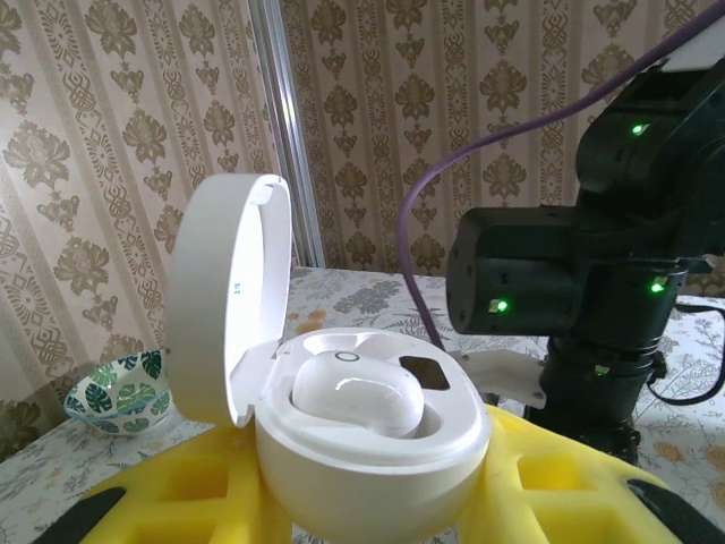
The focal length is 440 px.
> In the picture, if the small glossy white earbud at (x=370, y=393) slid a little to the left, would the sideways gap between the small glossy white earbud at (x=370, y=393) and the lid widen?
A. yes
B. no
B. no
> Suppose the frame were flipped horizontally; would the lid then be leftward of the small glossy white earbud at (x=370, y=393)?
A. no
B. yes
A. no
